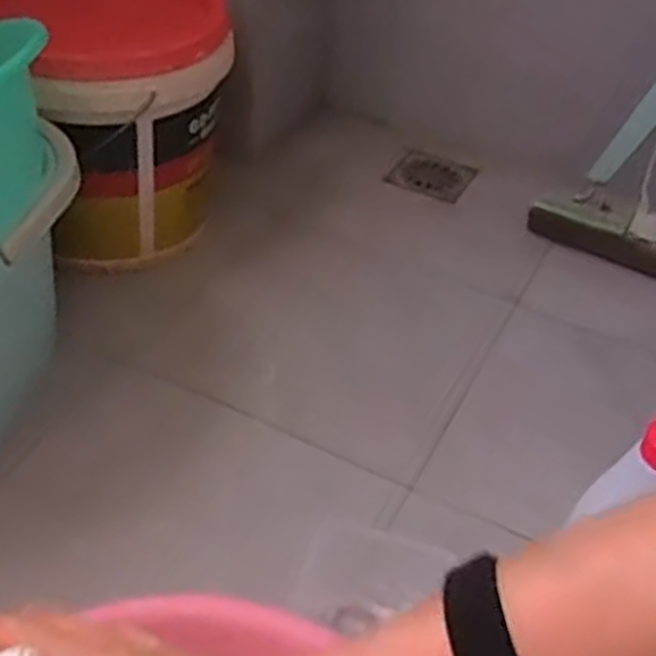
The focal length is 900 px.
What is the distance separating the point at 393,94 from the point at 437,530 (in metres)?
0.76

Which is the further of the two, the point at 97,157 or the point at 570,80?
the point at 570,80

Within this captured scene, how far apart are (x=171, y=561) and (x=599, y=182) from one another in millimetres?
675

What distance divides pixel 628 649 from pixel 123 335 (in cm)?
68.4

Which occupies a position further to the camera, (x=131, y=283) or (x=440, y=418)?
(x=131, y=283)

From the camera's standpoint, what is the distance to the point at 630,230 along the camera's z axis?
41.81 inches

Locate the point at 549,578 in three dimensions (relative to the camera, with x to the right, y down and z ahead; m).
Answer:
(0.075, 0.085, 0.310)

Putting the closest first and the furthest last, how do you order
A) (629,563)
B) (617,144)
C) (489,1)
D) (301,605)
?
(629,563) → (301,605) → (617,144) → (489,1)

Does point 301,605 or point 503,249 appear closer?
point 301,605

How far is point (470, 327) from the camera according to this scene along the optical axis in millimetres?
971

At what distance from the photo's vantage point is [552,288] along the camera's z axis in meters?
1.04

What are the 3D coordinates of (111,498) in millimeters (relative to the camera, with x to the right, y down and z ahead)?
(-179, 141, 757)

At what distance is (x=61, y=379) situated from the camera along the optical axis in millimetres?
849

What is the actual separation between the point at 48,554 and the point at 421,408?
1.179 feet

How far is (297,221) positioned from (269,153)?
0.457 feet

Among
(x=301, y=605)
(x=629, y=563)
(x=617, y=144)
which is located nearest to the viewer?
(x=629, y=563)

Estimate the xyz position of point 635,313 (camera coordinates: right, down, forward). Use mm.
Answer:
(346, -16, 1010)

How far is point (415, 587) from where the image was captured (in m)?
0.65

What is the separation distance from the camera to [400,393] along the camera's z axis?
88.8cm

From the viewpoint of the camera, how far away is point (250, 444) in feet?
2.67

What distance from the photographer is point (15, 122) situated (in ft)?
2.28

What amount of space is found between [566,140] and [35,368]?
84.8 cm

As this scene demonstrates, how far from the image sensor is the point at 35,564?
70.6cm
